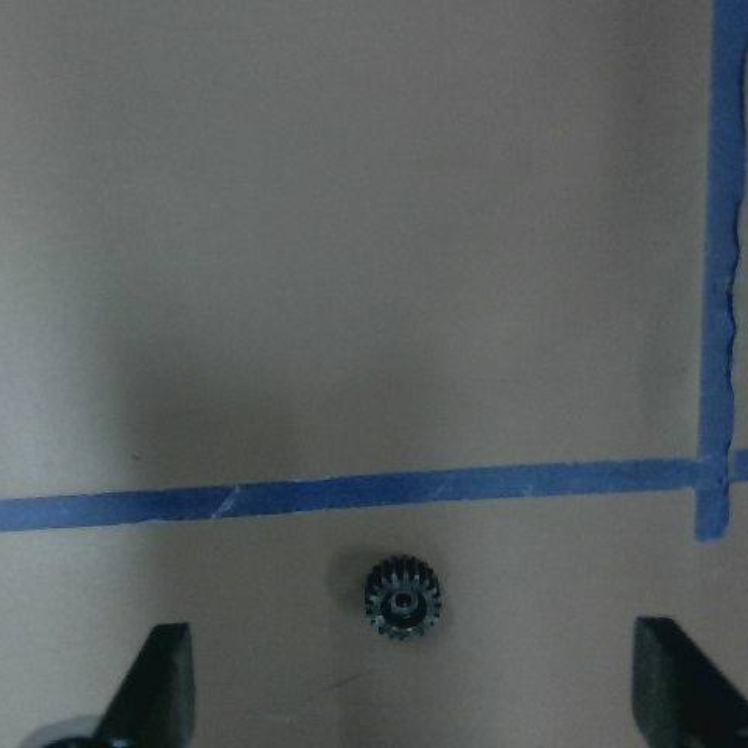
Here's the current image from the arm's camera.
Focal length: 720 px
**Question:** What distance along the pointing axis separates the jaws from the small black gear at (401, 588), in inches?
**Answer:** Approx. 1.9 in.

